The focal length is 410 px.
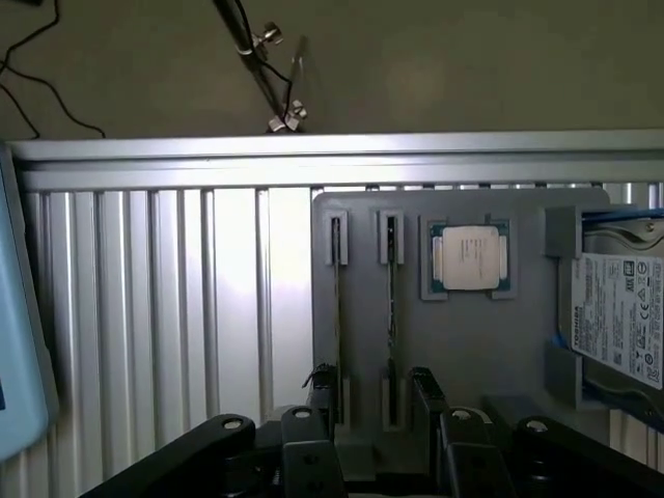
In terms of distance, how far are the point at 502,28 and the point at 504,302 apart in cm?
113.4

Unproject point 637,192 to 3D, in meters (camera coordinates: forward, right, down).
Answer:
(0.288, 0.218, -0.044)

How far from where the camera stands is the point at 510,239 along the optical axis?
27.0 cm

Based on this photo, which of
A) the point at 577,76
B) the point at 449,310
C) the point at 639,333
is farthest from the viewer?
the point at 577,76

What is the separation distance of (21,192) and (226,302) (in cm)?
17.0

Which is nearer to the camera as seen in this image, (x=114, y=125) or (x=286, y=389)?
(x=286, y=389)

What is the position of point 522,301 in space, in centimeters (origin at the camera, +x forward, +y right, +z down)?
(28.0, 13.2, 3.3)

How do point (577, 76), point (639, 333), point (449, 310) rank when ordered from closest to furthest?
point (639, 333) < point (449, 310) < point (577, 76)

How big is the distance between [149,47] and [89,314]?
1.106 m

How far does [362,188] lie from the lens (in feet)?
0.958

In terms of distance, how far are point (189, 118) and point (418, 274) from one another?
41.47 inches

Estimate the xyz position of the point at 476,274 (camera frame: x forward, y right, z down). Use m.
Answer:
(0.268, 0.096, 0.014)

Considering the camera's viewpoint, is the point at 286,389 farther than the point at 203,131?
No

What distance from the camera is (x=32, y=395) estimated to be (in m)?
0.259

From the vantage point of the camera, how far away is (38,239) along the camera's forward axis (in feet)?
0.972

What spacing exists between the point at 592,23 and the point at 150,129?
1.270m

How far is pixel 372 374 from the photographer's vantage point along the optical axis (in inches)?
11.07

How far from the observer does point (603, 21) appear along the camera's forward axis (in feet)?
3.682

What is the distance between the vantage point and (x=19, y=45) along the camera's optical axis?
115.1cm

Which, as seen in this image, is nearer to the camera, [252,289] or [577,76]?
[252,289]

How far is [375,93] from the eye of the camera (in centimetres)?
113.0

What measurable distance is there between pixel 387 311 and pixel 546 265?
11.4cm

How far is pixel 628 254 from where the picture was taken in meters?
0.206
